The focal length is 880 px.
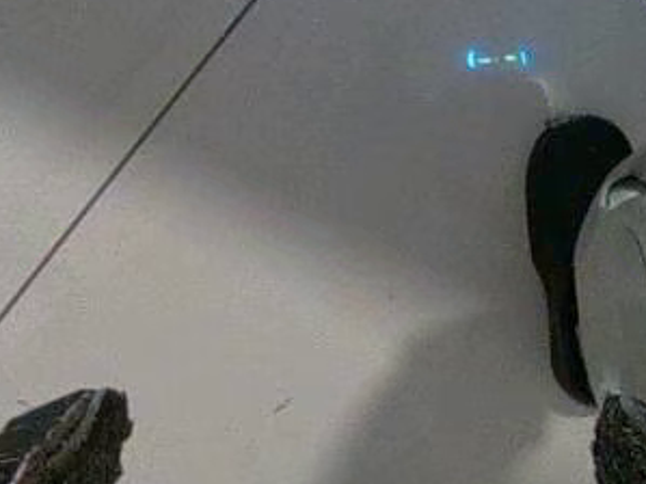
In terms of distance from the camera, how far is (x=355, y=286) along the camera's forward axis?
0.633 meters

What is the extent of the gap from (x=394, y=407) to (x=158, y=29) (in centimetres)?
31.7

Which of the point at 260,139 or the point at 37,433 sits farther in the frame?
the point at 260,139

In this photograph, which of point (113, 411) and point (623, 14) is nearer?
point (113, 411)

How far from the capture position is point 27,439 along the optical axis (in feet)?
0.307

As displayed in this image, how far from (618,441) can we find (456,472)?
1.853 ft

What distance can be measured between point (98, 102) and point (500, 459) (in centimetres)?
38.6

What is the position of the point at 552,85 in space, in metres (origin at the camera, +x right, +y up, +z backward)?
(0.149, 0.103, -0.602)

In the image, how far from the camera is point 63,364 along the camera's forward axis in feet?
2.152

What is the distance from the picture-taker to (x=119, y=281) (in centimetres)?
64.4

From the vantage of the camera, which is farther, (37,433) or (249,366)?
(249,366)

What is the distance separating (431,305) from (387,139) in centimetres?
12.1

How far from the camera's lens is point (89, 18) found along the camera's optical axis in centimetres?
61.1

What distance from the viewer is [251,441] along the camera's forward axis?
0.655m

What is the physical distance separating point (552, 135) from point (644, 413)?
20.22 inches

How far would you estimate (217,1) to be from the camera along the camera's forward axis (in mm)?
607

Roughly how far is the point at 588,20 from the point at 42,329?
44.2 cm

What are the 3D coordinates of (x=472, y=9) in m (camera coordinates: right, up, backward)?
(0.097, 0.153, -0.599)

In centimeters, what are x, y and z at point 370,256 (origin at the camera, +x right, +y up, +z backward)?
(3.2, -1.0, -62.9)

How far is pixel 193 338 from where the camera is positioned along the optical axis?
25.43 inches

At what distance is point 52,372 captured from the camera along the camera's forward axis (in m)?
0.657
